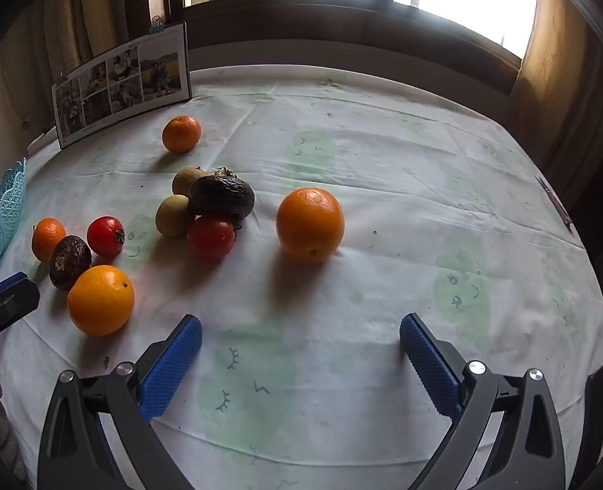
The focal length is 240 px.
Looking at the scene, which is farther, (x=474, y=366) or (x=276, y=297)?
(x=276, y=297)

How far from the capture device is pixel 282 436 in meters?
0.082

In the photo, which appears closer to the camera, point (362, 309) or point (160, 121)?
point (362, 309)

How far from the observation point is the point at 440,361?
0.070m

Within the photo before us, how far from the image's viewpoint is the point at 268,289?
0.415ft

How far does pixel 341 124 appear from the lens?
0.241 meters

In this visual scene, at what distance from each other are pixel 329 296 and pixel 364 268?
0.027 m

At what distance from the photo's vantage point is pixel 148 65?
24.8cm

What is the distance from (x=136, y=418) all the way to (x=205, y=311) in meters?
0.077

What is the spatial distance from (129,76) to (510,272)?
0.538m

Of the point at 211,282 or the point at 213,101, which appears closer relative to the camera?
the point at 211,282

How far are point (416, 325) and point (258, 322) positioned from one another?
0.248 ft

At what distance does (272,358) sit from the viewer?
10.4cm

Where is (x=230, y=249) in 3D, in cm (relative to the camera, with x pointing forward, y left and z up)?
(13.2, 4.0, -0.2)

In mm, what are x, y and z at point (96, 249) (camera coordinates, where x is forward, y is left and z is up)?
(122, 138, -3)

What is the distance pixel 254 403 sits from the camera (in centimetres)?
9.1

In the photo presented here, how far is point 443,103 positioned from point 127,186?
486 mm

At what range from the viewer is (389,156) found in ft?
0.680

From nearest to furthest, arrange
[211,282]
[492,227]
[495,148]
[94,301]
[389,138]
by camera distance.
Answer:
[94,301] < [211,282] < [492,227] < [389,138] < [495,148]

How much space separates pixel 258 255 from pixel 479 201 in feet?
0.655

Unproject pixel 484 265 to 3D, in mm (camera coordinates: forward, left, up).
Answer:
(137, -130, -14)

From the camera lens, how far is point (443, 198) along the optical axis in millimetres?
176

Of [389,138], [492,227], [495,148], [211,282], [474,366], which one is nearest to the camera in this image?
[474,366]
